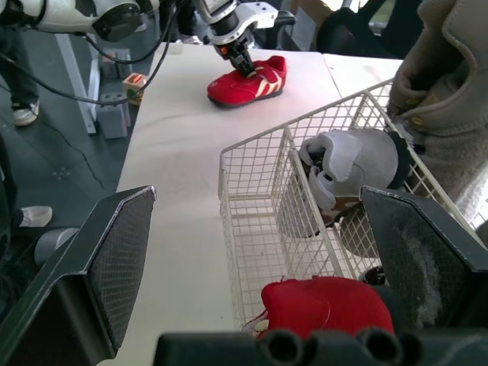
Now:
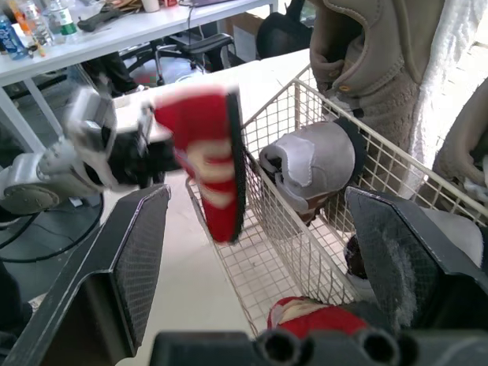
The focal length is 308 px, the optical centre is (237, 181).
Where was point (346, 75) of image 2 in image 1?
[426, 109]
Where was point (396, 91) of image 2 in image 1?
[470, 143]
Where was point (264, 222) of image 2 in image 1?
[279, 215]
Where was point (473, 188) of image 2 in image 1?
out of view
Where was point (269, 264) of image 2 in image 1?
[271, 258]
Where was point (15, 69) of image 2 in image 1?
out of view
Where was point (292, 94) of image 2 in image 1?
[357, 104]
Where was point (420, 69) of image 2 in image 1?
out of view
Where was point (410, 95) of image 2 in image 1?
[482, 152]
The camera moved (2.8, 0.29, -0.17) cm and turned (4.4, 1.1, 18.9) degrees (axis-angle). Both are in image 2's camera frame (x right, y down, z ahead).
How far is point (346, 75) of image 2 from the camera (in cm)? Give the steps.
Same point in image 1: (426, 109)
Lens distortion: small
Without the rotation = (426, 109) rotated by (-4.4, -1.1, -18.9) degrees = (386, 80)
Disparity in x = 386 − 346 = 40 px
Pixels from centre = 386 − 237 = 149 px
Depth = (focal length × move right − pixels from centre × move ahead) ÷ disparity = (308 × 2.8 − 149 × (-0.17)) ÷ 40 = (862.4 − (-25.33)) ÷ 40 = 887.73 ÷ 40 = 22.2 cm
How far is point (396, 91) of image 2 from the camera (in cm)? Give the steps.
Same point in image 1: (470, 143)
Lens distortion: too large to triangulate
Depth by eye ≈ 20.1 cm
